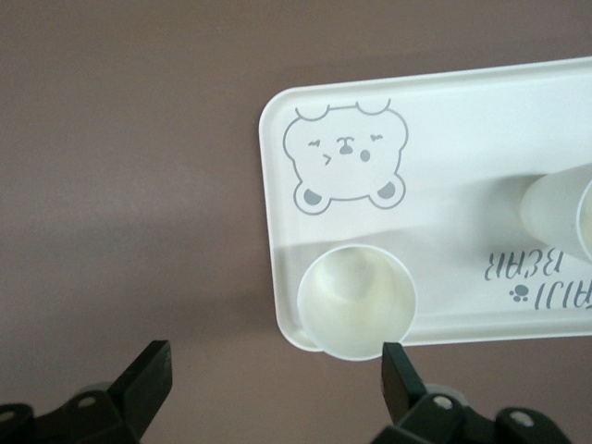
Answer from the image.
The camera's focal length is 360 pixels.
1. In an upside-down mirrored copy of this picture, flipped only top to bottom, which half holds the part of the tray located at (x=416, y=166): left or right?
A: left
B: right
B
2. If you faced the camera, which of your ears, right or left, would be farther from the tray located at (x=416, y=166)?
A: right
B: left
A
